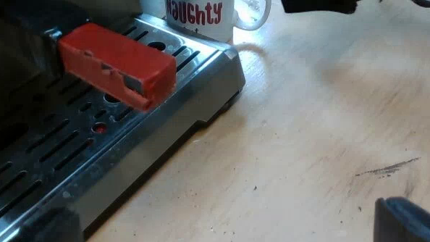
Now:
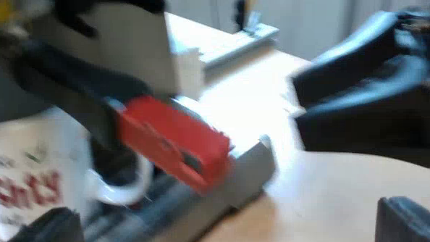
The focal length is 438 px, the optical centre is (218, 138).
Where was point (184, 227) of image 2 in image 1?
[153, 144]
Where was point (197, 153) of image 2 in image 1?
[138, 78]
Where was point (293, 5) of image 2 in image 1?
out of view
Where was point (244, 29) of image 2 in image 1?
out of view
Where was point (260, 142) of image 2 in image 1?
[223, 52]
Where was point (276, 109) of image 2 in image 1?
[243, 18]
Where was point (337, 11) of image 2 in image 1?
out of view
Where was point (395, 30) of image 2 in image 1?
out of view
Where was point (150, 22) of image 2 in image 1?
out of view
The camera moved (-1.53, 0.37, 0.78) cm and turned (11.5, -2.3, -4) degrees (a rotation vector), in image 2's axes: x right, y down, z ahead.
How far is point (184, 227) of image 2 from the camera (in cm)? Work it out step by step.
Match in image 1: (153, 144)
Lens distortion: small
Corrected for the turn = (153, 144) rotated by (-11.5, 2.3, 4) degrees = (166, 229)
Disparity in x = 166 - 184 = -18 px
Pixels from centre = 166 - 218 = -52 px
Depth = (focal length * move right - pixels from centre * move ahead) / disparity = (438 * (-1.53) - (-52) * 0.78) / (-18) = (-670.14 - (-40.56)) / (-18) = -629.58 / (-18) = 35.0 cm
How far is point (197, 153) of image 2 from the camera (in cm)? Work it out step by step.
Match in image 1: (138, 78)
Lens distortion: small
Corrected for the turn = (138, 78) rotated by (-11.5, 2.3, 4) degrees = (158, 162)
Disparity in x = 158 - 197 = -39 px
Pixels from centre = 158 - 218 = -60 px
Depth = (focal length * move right - pixels from centre * move ahead) / disparity = (438 * (-1.53) - (-60) * 0.78) / (-39) = (-670.14 - (-46.8)) / (-39) = -623.34 / (-39) = 16.0 cm
